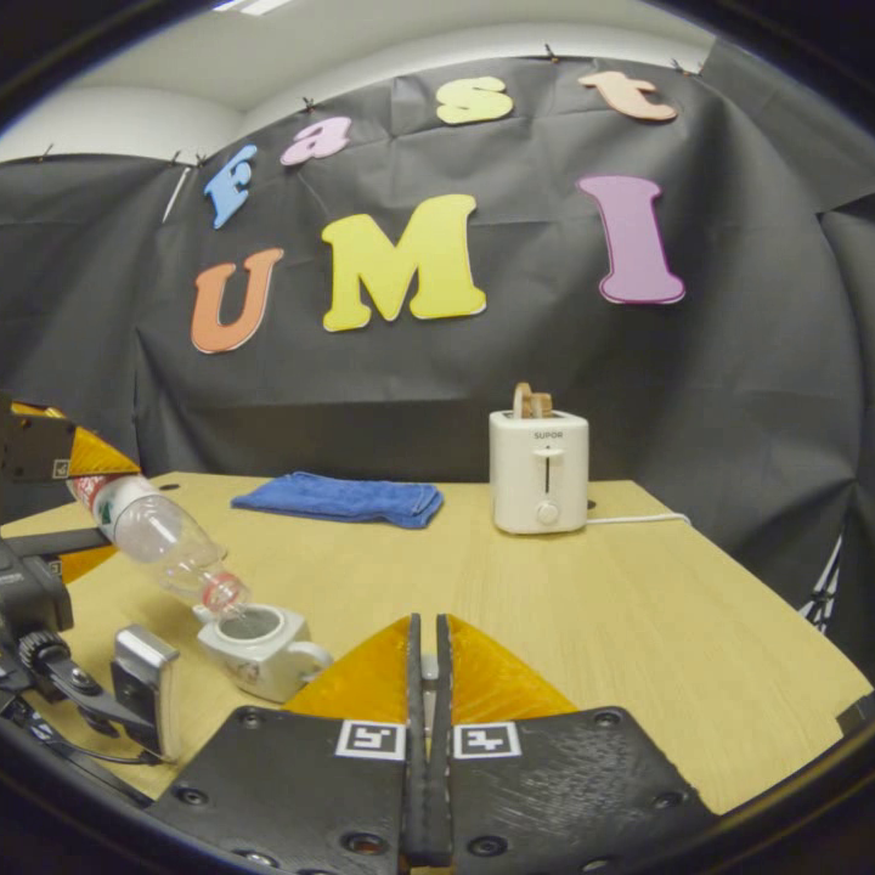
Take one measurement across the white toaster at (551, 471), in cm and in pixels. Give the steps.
Physical span ≈ 12.7 cm
Endpoints: (490, 471), (587, 471)
Span in the image = 587 - 490 = 97 px
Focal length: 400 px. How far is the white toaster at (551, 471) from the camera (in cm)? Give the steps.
Depth = focal length × physical span / span in the image = 400 × 12.7 / 97 = 52.4 cm
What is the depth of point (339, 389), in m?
0.838
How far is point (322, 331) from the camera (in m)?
0.837
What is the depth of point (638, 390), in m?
0.640
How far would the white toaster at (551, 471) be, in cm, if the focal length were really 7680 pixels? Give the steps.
Depth = focal length × physical span / span in the image = 7680 × 12.7 / 97 = 1005.5 cm
